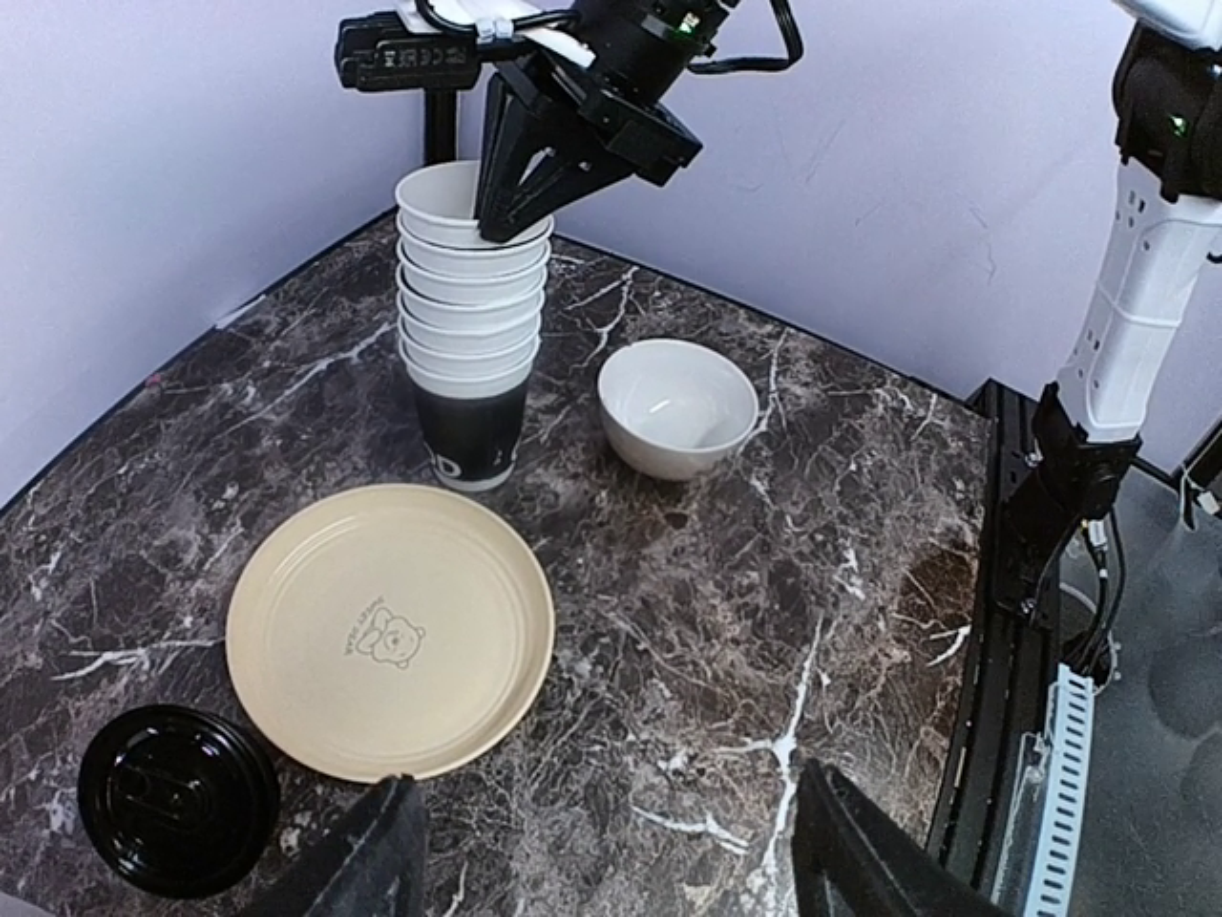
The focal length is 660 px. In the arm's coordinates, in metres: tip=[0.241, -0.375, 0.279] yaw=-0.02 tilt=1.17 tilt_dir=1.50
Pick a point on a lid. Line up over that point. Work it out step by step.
Lid: at (176, 791)
Going straight down, the gripper lands at: (545, 910)
Offset right in the picture ≈ -0.212 m
Offset up in the picture ≈ 0.034 m
Picture right, in the arm's axes = (cos(yaw), sin(yaw)) = (cos(-0.02), sin(-0.02)) = (1.000, -0.020)
Picture up, in the arm's axes = (-sin(yaw), cos(yaw)) = (0.020, 1.000)
Move = offset right × picture right + offset up × picture up = -0.212 × (1.000, -0.020) + 0.034 × (0.020, 1.000) = (-0.211, 0.038) m
New position = tip + move = (0.241, -0.375) + (-0.211, 0.038) = (0.030, -0.337) m
Length of the move = √((-0.211)² + 0.038²) = 0.214 m
Lined up to begin with (within 0.02 m)? 0.214 ≥ 0.02, so no
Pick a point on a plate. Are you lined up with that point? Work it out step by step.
Plate: at (392, 625)
Going straight down, the gripper lands at: (545, 910)
Offset right in the picture ≈ -0.100 m
Offset up in the picture ≈ 0.163 m
Picture right, in the arm's axes = (cos(yaw), sin(yaw)) = (cos(-0.02), sin(-0.02)) = (1.000, -0.020)
Picture up, in the arm's axes = (-sin(yaw), cos(yaw)) = (0.020, 1.000)
Move = offset right × picture right + offset up × picture up = -0.100 × (1.000, -0.020) + 0.163 × (0.020, 1.000) = (-0.097, 0.165) m
New position = tip + move = (0.241, -0.375) + (-0.097, 0.165) = (0.144, -0.210) m
Length of the move = √((-0.097)² + 0.165²) = 0.191 m
Lined up (within 0.02 m)? 0.191 ≥ 0.02, so no
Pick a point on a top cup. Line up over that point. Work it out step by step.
Top cup: at (443, 190)
Going straight down, the gripper lands at: (545, 910)
Offset right in the picture ≈ -0.086 m
Offset up in the picture ≈ 0.337 m
Picture right, in the arm's axes = (cos(yaw), sin(yaw)) = (cos(-0.02), sin(-0.02)) = (1.000, -0.020)
Picture up, in the arm's axes = (-sin(yaw), cos(yaw)) = (0.020, 1.000)
Move = offset right × picture right + offset up × picture up = -0.086 × (1.000, -0.020) + 0.337 × (0.020, 1.000) = (-0.079, 0.339) m
New position = tip + move = (0.241, -0.375) + (-0.079, 0.339) = (0.162, -0.036) m
Length of the move = √((-0.079)² + 0.339²) = 0.348 m
Lined up to begin with (within 0.02 m)? 0.348 ≥ 0.02, so no
